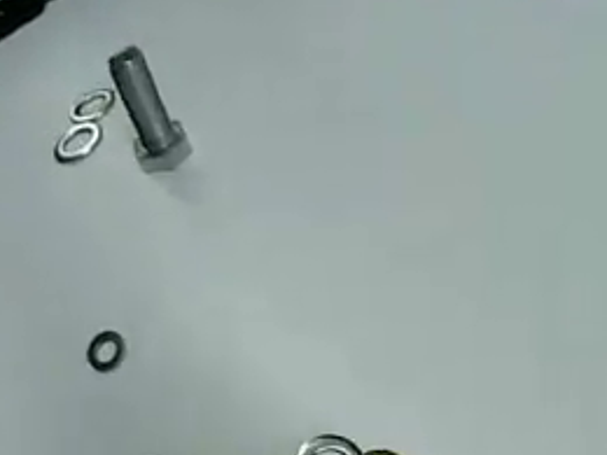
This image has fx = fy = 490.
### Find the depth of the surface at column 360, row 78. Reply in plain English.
That's 12 in.

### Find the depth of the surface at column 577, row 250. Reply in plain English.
That's 8 in.

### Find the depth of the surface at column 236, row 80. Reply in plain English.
That's 12 in.

